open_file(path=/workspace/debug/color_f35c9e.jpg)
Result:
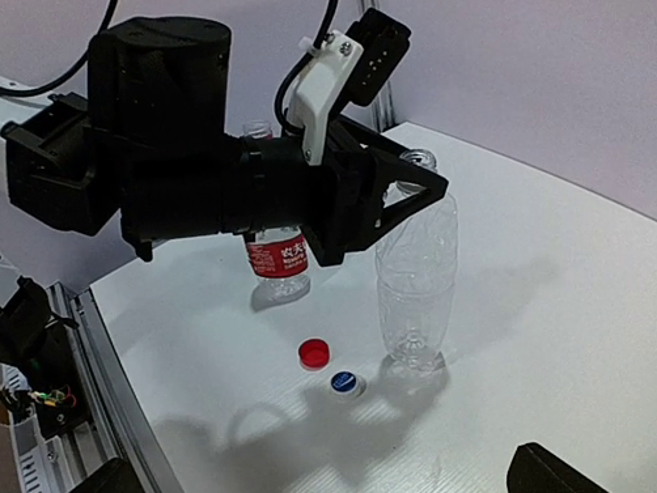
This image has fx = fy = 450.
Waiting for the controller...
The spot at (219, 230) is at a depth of 0.265 m.
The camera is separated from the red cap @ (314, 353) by 0.472 m.
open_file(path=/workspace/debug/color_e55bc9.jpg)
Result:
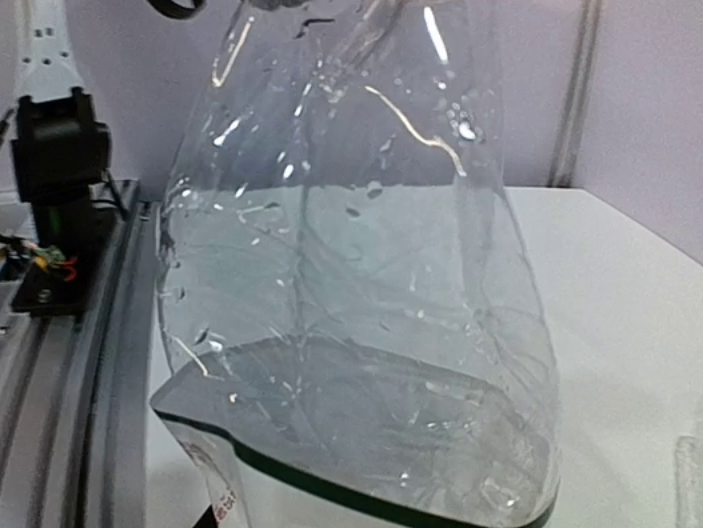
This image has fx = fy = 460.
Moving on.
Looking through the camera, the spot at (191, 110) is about 0.550 m away.
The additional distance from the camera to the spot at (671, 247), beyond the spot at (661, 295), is 0.100 m.
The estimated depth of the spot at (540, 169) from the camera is 0.750 m.
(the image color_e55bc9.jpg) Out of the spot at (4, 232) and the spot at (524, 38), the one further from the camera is the spot at (524, 38).
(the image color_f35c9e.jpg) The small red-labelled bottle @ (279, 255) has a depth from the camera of 0.512 m.
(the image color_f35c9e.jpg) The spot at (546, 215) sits 0.585 m from the camera.
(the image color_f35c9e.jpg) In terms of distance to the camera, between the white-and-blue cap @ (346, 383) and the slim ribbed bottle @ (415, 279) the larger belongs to the white-and-blue cap.
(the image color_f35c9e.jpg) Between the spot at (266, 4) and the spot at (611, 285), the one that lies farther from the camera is the spot at (266, 4).
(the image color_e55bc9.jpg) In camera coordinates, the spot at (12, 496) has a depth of 0.178 m.
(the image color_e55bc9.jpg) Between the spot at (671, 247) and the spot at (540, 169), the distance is 0.294 m.
